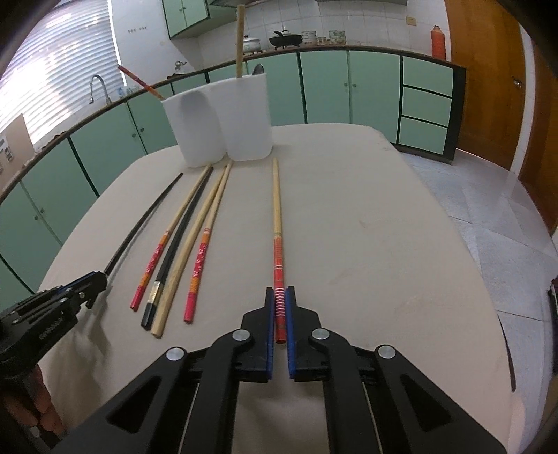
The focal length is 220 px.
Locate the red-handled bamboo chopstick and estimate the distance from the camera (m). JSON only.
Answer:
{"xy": [276, 224], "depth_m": 0.182}

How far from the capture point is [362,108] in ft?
4.07

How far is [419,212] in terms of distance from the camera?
172 millimetres

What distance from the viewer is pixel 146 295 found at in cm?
14.9

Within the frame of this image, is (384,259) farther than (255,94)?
No

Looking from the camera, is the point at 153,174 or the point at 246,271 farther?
the point at 153,174

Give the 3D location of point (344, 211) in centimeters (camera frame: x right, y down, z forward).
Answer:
(5.9, -2.4, 18.6)

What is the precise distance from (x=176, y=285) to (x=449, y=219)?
254mm

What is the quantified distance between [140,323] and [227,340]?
11.2 cm

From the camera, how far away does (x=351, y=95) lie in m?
1.21

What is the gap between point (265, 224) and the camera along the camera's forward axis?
0.619ft

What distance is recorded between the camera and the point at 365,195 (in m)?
0.20

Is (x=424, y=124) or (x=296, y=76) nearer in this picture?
(x=424, y=124)

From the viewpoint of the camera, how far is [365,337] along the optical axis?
0.355 ft

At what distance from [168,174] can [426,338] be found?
0.39 m

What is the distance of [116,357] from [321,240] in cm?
19.1

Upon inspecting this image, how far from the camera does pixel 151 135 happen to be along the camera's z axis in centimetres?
126.8

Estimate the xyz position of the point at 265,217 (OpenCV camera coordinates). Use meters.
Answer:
(-0.012, -0.018, 0.195)
